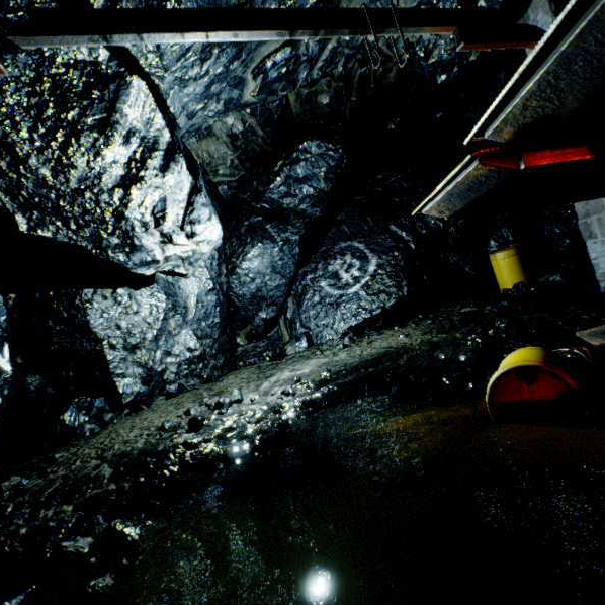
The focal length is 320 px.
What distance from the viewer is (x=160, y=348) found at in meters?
7.56

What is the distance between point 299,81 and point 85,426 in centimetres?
803

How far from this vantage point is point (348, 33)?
325 cm

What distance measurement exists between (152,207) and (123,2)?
2203mm

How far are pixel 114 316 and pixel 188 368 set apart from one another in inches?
83.6

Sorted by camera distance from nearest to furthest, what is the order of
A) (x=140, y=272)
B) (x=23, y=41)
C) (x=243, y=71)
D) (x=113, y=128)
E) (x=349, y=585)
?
(x=349, y=585), (x=23, y=41), (x=113, y=128), (x=140, y=272), (x=243, y=71)

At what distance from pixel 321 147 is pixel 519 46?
19.4 ft

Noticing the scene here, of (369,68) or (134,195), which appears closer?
(134,195)

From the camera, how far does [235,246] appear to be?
383 inches

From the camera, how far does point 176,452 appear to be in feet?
14.7

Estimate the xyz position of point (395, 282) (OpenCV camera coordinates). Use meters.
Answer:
(2.62, -0.56, 9.08)

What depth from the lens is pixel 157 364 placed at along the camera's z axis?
743 cm

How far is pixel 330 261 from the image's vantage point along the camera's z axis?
10.2 metres

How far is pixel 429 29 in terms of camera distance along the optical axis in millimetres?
3520

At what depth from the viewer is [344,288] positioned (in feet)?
31.6

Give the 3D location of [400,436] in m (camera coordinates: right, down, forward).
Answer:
(1.09, 1.49, 3.57)

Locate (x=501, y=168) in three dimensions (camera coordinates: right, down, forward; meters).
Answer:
(1.49, -1.01, 2.39)

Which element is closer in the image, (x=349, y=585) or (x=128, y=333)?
(x=349, y=585)

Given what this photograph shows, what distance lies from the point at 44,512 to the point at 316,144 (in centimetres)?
954

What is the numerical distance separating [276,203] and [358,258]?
3.06 meters

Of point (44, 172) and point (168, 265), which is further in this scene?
point (168, 265)

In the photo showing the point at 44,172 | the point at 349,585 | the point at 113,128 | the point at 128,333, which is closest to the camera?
the point at 349,585

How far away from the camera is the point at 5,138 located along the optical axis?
2.70 meters
